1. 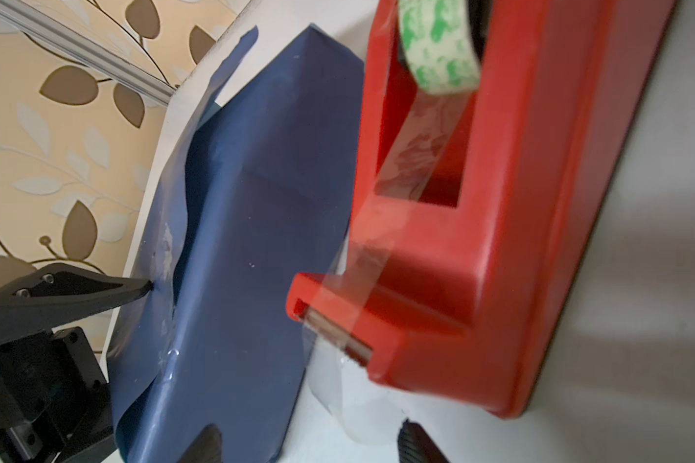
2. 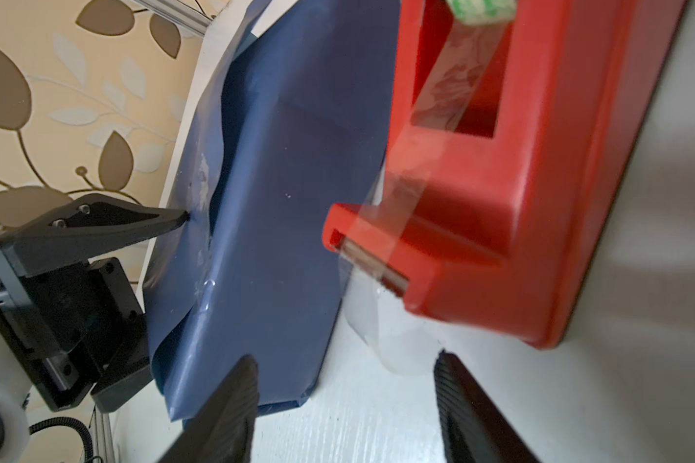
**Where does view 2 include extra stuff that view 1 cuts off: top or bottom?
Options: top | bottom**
bottom

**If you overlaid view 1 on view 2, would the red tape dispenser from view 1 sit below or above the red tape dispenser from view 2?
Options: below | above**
below

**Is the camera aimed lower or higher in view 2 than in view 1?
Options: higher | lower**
lower

